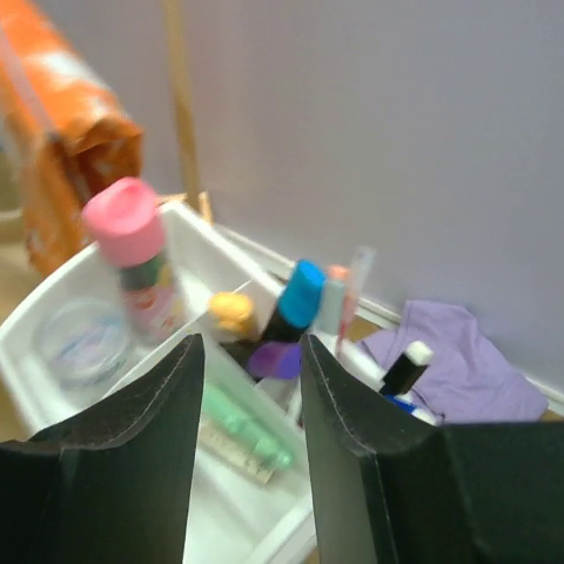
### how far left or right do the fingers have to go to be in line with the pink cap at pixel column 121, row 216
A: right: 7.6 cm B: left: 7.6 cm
B

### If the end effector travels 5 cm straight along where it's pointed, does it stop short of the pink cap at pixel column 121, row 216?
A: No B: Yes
B

